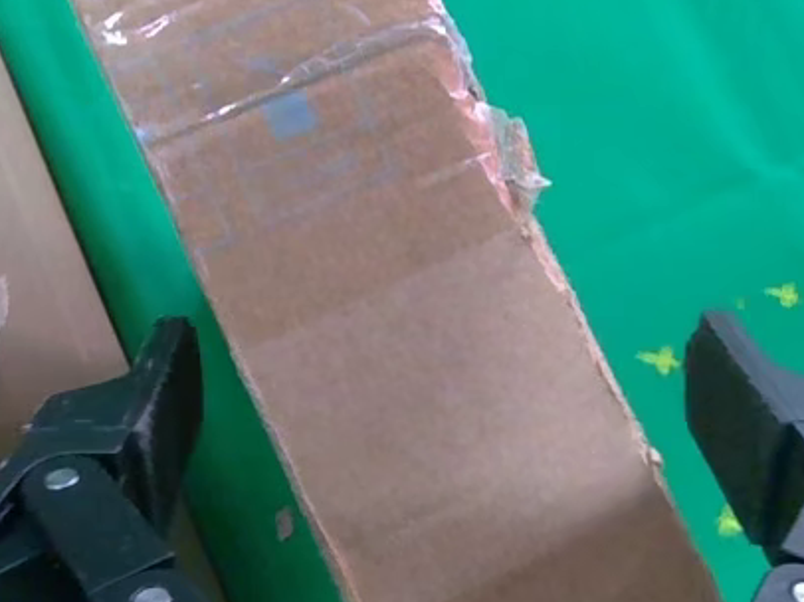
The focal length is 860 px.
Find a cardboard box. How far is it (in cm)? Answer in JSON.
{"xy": [335, 157], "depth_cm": 13.6}
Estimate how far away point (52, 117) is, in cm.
36.0
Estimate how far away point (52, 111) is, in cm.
36.0
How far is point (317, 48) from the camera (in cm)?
13.6
